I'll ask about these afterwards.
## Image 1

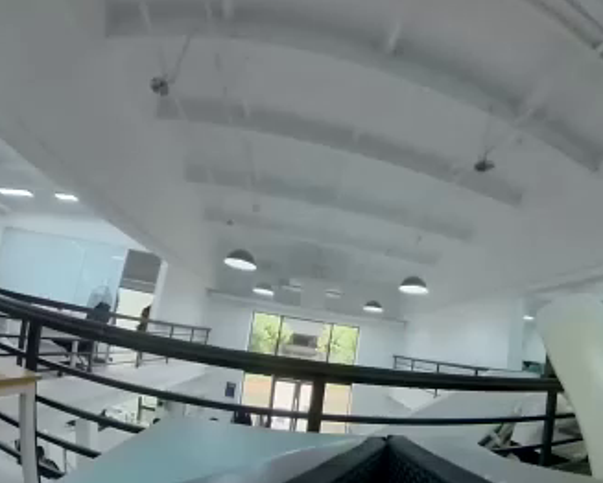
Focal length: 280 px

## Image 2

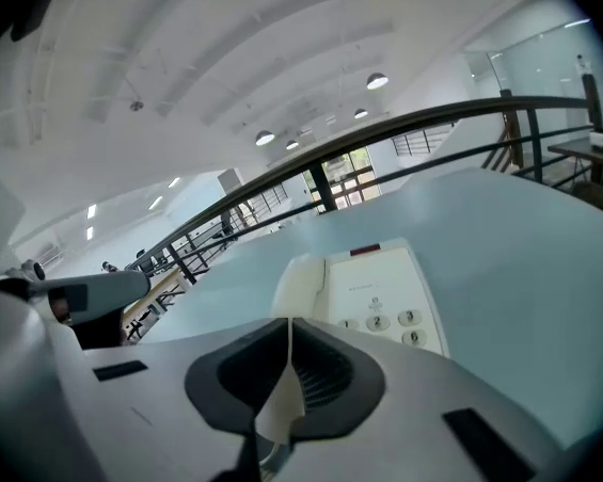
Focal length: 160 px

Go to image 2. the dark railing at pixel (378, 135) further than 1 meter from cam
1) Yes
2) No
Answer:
2)
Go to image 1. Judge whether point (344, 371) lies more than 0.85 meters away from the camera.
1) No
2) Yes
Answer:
2)
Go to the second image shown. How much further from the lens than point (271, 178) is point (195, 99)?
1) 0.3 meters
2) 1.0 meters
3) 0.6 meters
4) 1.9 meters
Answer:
4)
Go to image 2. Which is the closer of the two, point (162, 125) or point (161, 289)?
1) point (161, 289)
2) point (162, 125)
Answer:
1)
